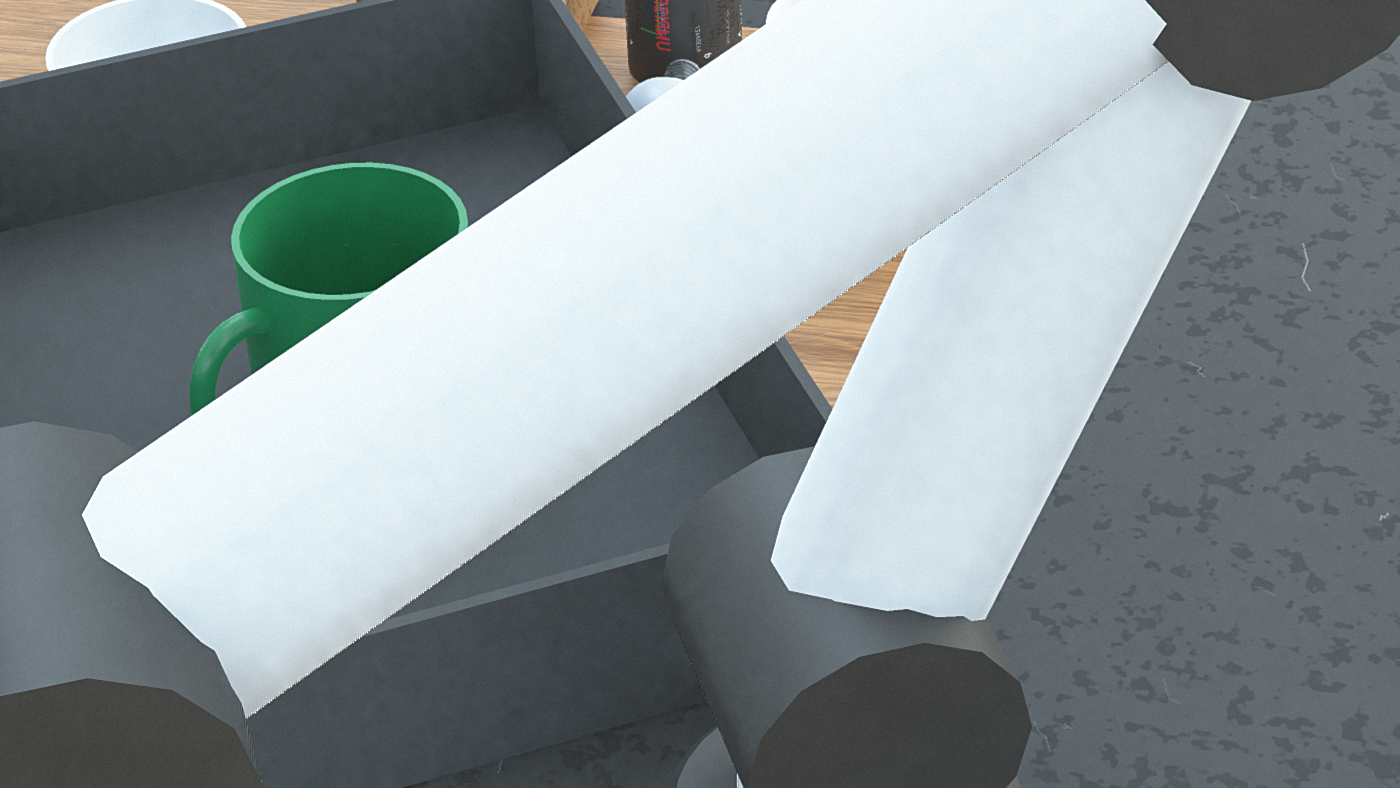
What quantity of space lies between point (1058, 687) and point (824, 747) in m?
0.205

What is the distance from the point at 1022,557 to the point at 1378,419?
0.547 feet

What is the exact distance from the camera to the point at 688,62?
151.5 cm

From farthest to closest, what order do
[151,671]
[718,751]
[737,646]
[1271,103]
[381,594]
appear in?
[1271,103], [718,751], [737,646], [381,594], [151,671]

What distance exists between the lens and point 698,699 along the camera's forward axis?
1.223m

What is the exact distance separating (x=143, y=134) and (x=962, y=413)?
57.7 cm

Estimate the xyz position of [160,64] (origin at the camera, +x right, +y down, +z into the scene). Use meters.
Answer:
(-0.233, -0.142, 1.451)

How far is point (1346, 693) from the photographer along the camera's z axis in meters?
1.218

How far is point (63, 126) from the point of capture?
1452 mm

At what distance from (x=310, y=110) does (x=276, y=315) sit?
23.8 centimetres

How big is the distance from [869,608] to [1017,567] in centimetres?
24.8

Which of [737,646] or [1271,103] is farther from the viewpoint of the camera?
[1271,103]

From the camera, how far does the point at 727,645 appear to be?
1.064 metres

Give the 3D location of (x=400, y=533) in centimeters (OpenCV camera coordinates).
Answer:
(-7.5, 3.5, 84.6)

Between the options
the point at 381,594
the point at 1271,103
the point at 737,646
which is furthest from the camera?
the point at 1271,103

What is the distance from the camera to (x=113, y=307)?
1425 millimetres

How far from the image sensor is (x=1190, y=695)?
4.003 ft

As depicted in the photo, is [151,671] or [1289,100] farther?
[1289,100]

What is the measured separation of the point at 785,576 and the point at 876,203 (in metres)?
0.205

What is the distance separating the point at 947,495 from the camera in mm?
1018

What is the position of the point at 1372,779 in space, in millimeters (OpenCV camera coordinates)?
(237, 136, 1183)

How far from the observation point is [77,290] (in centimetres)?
143.5

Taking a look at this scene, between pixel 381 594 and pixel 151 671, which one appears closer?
pixel 151 671
